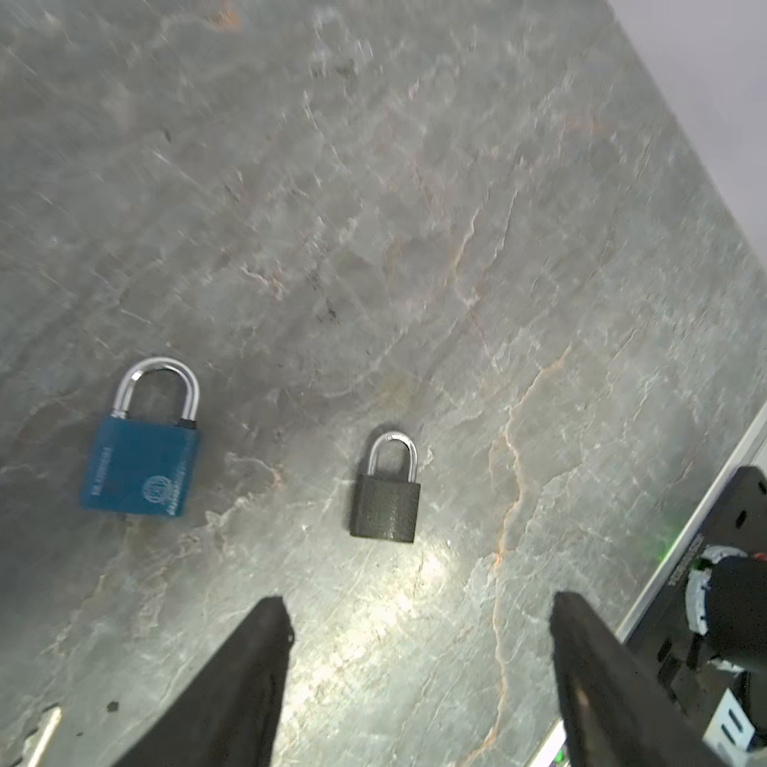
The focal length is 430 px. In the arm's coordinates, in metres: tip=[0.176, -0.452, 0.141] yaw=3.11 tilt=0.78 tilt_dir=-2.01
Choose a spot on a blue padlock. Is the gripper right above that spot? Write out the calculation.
Blue padlock: at (143, 456)
Going straight down, the gripper lands at: (313, 551)
Offset right in the picture ≈ -0.073 m
Offset up in the picture ≈ 0.040 m
Picture right, in the arm's axes = (cos(yaw), sin(yaw)) = (cos(3.11), sin(3.11)) = (-1.000, 0.032)
Picture up, in the arm's axes = (-sin(yaw), cos(yaw)) = (-0.032, -1.000)
Move = offset right × picture right + offset up × picture up = -0.073 × (-1.000, 0.032) + 0.040 × (-0.032, -1.000) = (0.072, -0.042) m
Goal = tip + move = (0.176, -0.452) + (0.072, -0.042) = (0.248, -0.494) m
Length of the move = √(0.072² + (-0.042)²) = 0.083 m
Lined up (within 0.02 m)? 0.083 ≥ 0.02, so no
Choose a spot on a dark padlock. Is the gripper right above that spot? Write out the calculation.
Dark padlock: at (386, 499)
Going straight down, the gripper lands at: (313, 551)
Offset right in the picture ≈ 0.032 m
Offset up in the picture ≈ 0.023 m
Picture right, in the arm's axes = (cos(yaw), sin(yaw)) = (cos(3.11), sin(3.11)) = (-1.000, 0.032)
Picture up, in the arm's axes = (-sin(yaw), cos(yaw)) = (-0.032, -1.000)
Move = offset right × picture right + offset up × picture up = 0.032 × (-1.000, 0.032) + 0.023 × (-0.032, -1.000) = (-0.033, -0.022) m
Goal = tip + move = (0.176, -0.452) + (-0.033, -0.022) = (0.143, -0.474) m
Length of the move = √((-0.033)² + (-0.022)²) = 0.040 m
Lined up (within 0.02 m)? 0.040 ≥ 0.02, so no
